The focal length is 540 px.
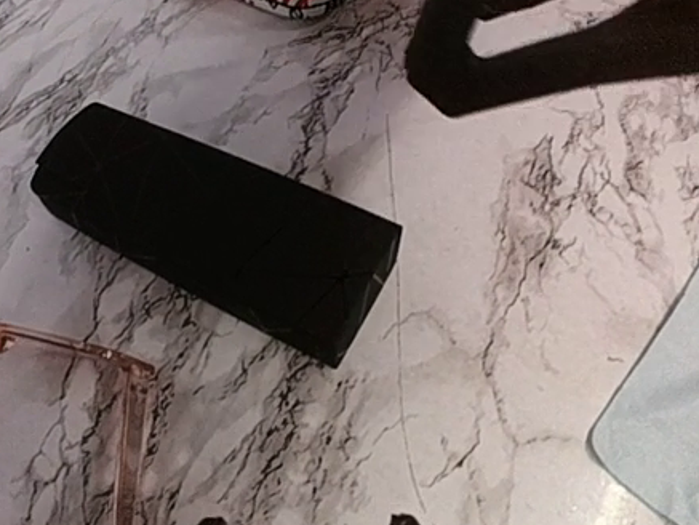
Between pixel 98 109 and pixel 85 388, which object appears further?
pixel 98 109

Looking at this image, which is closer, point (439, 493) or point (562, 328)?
point (439, 493)

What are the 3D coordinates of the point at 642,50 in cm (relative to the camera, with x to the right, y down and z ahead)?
(4.9, -3.4, 7.6)

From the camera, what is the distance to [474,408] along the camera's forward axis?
7.79 inches

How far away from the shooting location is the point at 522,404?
0.199 metres

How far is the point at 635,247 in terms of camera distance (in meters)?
0.235

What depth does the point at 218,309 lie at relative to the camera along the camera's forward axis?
0.707 feet

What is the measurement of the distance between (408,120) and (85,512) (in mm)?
233

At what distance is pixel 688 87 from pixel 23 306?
0.404 m

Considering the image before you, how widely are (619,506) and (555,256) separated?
0.363 feet

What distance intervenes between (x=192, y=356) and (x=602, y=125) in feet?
0.794

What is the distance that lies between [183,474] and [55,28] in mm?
316

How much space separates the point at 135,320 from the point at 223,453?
68mm

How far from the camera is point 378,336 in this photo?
21.2cm

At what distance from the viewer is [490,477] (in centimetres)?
18.5

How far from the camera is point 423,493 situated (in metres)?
0.182

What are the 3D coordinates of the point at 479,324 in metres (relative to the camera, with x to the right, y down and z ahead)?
(0.053, 0.025, 0.215)

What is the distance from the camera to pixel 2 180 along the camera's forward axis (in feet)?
0.819

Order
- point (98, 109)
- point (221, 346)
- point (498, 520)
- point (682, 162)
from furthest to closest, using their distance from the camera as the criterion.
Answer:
point (682, 162), point (98, 109), point (221, 346), point (498, 520)

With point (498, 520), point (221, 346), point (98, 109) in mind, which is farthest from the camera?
point (98, 109)

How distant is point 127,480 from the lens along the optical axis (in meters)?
0.180

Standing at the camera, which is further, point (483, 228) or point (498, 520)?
point (483, 228)

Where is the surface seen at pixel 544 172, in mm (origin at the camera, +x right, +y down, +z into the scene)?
(97, -44, 255)
